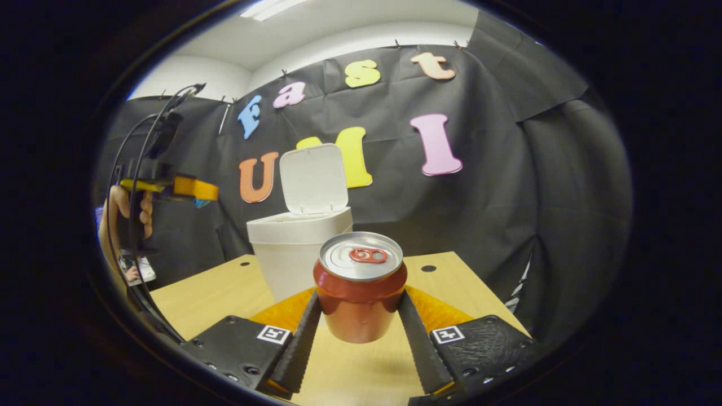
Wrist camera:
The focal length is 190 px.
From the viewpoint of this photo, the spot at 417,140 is 26.4 inches away.
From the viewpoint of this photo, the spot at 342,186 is 18.0 inches away.
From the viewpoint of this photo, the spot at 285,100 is 32.9 inches away.
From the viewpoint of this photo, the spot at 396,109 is 27.5 inches away.
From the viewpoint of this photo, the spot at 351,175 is 30.4 inches away.
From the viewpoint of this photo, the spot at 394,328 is 12.3 inches away.
